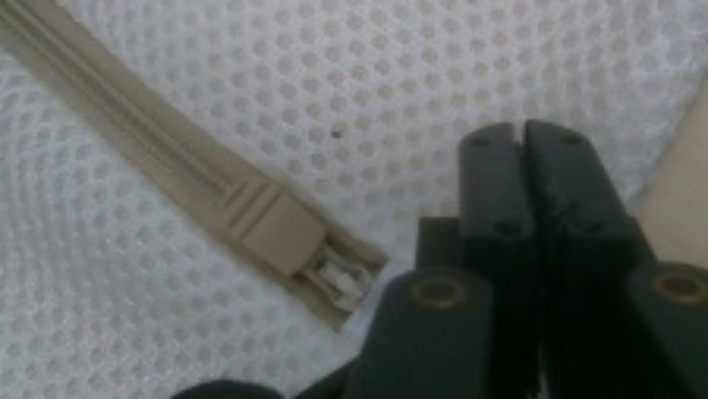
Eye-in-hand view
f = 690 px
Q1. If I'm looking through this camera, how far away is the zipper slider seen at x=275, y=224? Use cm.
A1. 10.4

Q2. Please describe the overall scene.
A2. A white mesh material with a honeycomb-like texture fills most of the view, and a beige zipper runs diagonally across its left side. A dark two-fingered gripper extends in from the lower right. A light tan surface is partly visible at the right edge.

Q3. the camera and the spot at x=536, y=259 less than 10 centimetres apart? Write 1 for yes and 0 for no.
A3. 1

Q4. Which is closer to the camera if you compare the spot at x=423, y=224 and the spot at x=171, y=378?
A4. spot at x=423, y=224

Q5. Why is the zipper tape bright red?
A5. The zipper tape is not bright red; it is beige.

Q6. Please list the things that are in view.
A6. A white mesh fabric, a beige zipper with its slider, a dark gripper and part of a light tan surface are in view.

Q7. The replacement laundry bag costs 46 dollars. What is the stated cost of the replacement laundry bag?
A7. 46 dollars

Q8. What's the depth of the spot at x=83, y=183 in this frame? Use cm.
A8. 12.8

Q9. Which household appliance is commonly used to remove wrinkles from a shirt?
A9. A clothes iron

